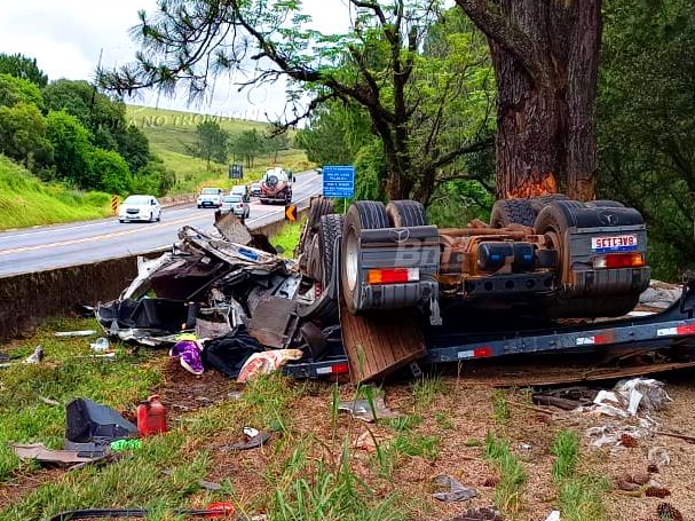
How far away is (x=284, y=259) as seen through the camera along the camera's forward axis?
1107 centimetres

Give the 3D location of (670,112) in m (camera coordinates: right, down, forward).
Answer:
(7.79, -3.56, 19.38)

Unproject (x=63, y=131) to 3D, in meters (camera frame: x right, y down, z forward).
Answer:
(-19.12, -8.78, 57.53)

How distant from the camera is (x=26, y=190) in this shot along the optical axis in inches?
1793

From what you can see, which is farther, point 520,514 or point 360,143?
point 360,143

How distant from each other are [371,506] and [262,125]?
15509 millimetres

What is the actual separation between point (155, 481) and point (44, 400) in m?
2.94

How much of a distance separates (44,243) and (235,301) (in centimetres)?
1970

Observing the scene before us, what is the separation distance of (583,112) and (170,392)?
6.08 metres

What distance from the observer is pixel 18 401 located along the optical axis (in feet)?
23.9

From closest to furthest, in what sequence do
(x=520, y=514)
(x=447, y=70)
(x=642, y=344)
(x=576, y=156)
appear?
(x=520, y=514)
(x=642, y=344)
(x=576, y=156)
(x=447, y=70)

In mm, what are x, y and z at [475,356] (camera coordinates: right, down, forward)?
(1151, 862, 7378)

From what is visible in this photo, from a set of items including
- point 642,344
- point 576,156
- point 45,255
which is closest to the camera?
point 642,344

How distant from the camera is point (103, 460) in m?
5.29

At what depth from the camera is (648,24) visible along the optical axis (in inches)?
737

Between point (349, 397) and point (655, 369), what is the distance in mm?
2568

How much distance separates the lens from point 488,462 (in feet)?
16.7

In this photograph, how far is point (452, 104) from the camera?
19016mm

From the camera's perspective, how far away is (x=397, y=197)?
20012 mm

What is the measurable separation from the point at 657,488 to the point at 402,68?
15407 millimetres

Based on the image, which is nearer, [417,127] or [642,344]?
[642,344]

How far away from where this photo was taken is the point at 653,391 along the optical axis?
6.24 meters

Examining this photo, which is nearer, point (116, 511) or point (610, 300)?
point (116, 511)
